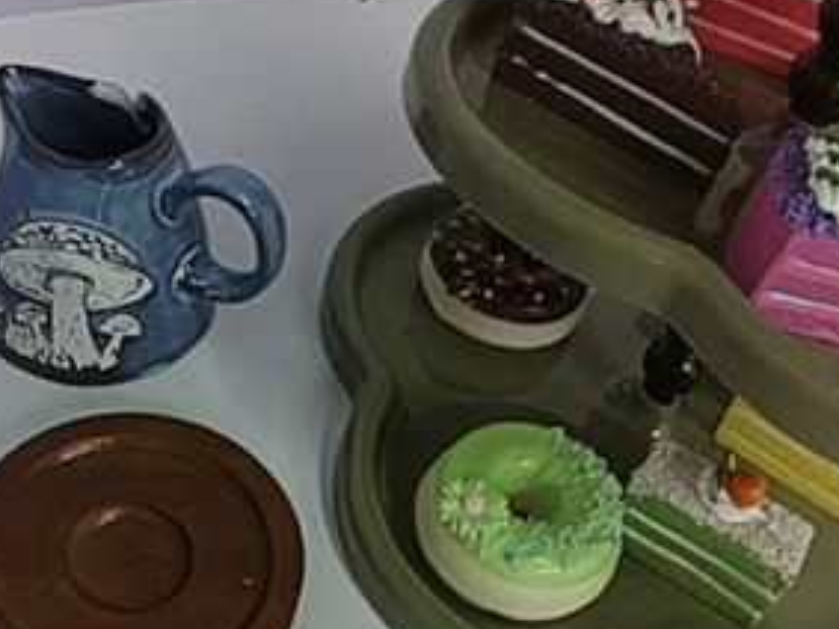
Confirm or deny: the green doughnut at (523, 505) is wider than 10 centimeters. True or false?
False
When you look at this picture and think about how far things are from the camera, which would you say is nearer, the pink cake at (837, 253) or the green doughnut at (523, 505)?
pink cake
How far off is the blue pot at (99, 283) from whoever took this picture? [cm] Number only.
33.7
